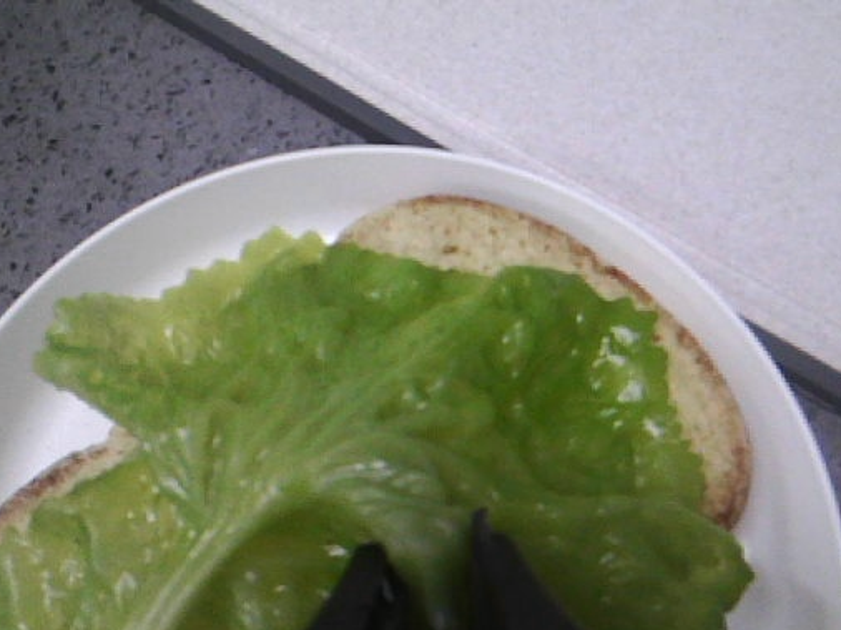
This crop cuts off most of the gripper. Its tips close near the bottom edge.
How far forward is the crinkled green lettuce at [319, 398], measured from the fingertips along where the gripper points?
22 mm

Would the gripper have to move left or right to meet the crinkled green lettuce at [319, 398]?
left

What distance is the bread at [446, 231] from the robot's fingertips?
91 mm

For alignment with the crinkled green lettuce at [319, 398], how much vertical motion in the tool frame does the gripper need?
up: 23 mm

